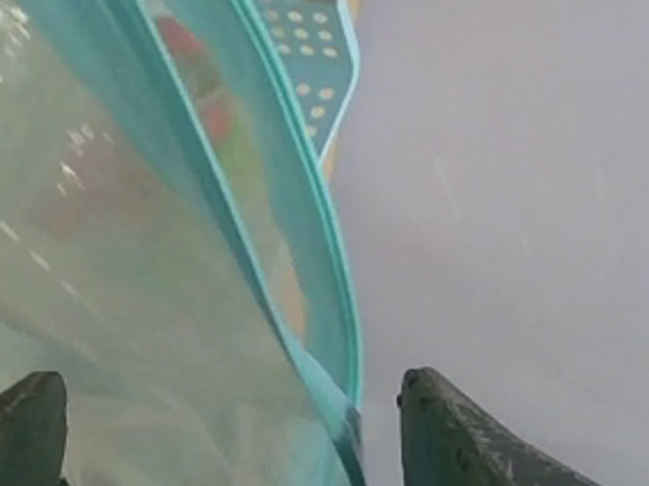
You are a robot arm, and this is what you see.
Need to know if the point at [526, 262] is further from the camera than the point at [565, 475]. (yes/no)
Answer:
yes
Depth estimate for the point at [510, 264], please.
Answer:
786mm
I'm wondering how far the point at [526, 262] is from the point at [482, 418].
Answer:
682mm
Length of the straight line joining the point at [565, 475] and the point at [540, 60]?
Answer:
703mm
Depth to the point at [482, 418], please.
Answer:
117mm
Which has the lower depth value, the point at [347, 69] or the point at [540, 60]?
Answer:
the point at [347, 69]
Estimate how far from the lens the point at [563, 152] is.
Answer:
761mm
